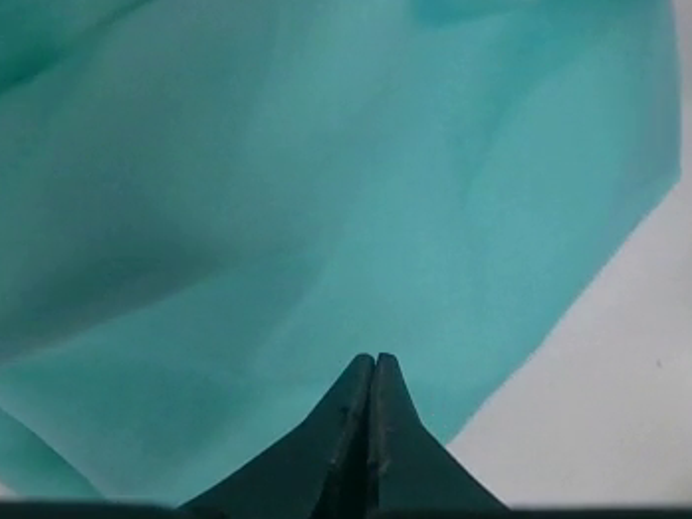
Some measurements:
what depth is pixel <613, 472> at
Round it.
16 inches
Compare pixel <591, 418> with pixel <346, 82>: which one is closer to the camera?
pixel <346, 82>
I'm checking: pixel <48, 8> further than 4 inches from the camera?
yep
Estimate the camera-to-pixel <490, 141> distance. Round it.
9 inches
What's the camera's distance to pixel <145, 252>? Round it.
7 inches
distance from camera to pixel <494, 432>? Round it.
13 inches
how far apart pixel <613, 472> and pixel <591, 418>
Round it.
2 inches
